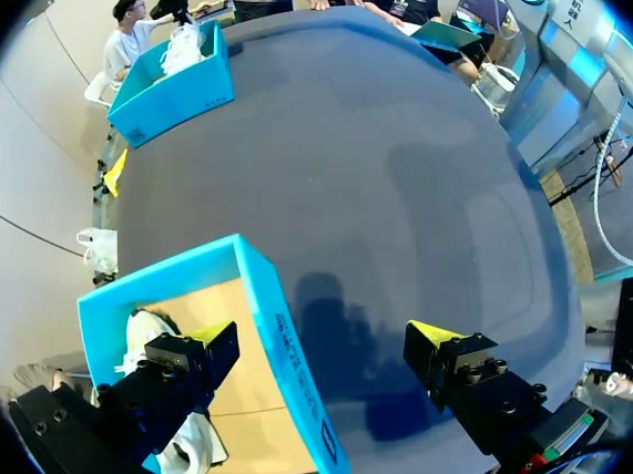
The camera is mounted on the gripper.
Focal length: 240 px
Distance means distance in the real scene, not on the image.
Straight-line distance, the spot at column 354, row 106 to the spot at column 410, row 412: 58.4 centimeters.
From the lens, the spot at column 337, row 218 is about 36.5 centimeters away.
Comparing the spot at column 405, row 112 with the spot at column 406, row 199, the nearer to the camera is the spot at column 406, row 199.
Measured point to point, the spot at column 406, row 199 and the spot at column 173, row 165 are 47.0 centimeters apart.
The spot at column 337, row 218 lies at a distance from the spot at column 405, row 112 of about 30.2 centimeters.
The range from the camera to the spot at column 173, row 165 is 42.0 centimeters.
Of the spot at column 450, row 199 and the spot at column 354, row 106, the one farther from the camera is the spot at column 354, row 106.
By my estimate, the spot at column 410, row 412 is 26.6 centimeters from the camera.
